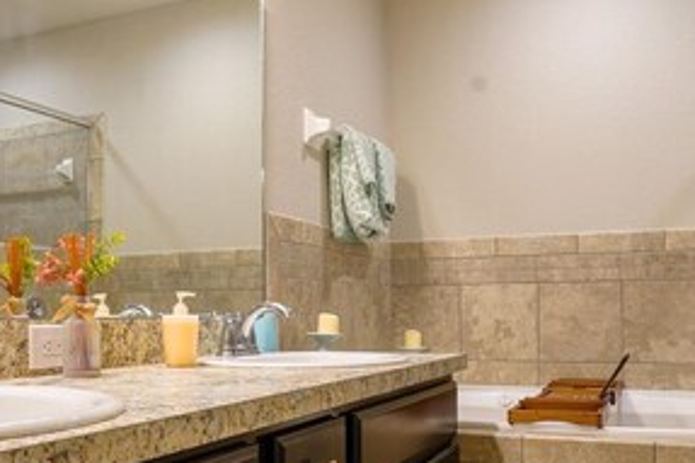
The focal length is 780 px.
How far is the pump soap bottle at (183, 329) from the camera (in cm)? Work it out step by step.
Edge pixels: (180, 290), (180, 367)
Real size ≈ 15.9 cm
Size in the image = 367 − 290 = 77 px
Depth = focal length × real size / size in the image = 780 × 15.9 / 77 = 161.1 cm
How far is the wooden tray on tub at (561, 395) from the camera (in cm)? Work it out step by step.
Edge pixels: (508, 423), (622, 382)
Real size ≈ 34.0 cm
Size in the image = √((622 − 508)² + (423 − 382)²) = 121 px
Depth = focal length × real size / size in the image = 780 × 34.0 / 121 = 219.2 cm
